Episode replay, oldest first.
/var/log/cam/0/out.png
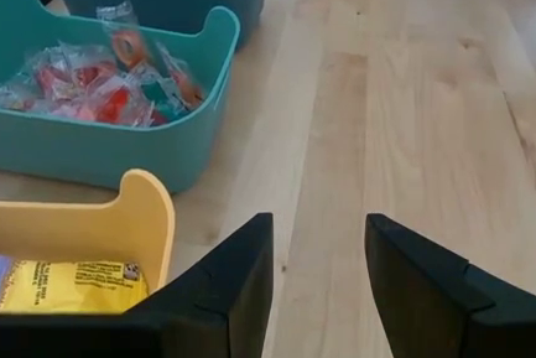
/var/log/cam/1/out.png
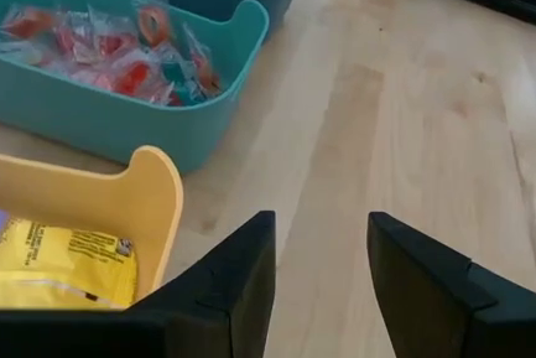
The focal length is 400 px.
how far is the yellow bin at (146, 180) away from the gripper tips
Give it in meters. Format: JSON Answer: {"value_m": 0.115}
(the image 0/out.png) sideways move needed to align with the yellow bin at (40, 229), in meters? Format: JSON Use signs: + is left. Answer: {"left_m": 0.141}
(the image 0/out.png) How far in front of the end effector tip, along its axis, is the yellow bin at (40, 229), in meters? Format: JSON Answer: {"value_m": 0.084}
